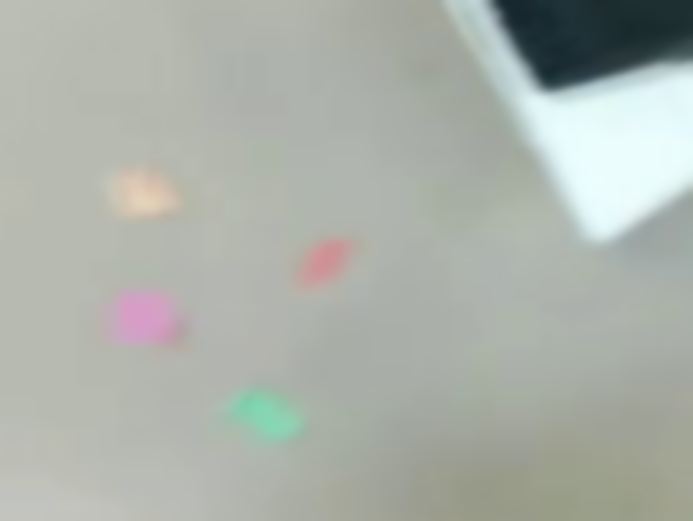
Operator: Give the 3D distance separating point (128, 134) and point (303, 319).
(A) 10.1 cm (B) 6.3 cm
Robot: (A)
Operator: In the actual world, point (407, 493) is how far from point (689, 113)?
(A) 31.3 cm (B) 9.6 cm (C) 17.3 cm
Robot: (C)
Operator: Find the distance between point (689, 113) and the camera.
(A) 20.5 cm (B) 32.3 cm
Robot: (A)
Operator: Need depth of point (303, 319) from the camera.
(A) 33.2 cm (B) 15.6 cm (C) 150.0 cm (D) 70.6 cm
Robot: (A)
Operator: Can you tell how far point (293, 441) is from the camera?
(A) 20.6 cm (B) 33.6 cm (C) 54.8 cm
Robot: (B)
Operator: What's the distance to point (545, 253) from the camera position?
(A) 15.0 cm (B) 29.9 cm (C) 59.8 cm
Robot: (B)
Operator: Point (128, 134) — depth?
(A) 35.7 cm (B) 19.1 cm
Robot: (A)
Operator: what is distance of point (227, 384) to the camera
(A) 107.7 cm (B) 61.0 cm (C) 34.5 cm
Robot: (C)
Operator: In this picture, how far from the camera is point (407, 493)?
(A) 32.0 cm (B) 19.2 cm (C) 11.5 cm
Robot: (A)
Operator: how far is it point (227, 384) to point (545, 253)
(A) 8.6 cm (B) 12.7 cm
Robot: (B)
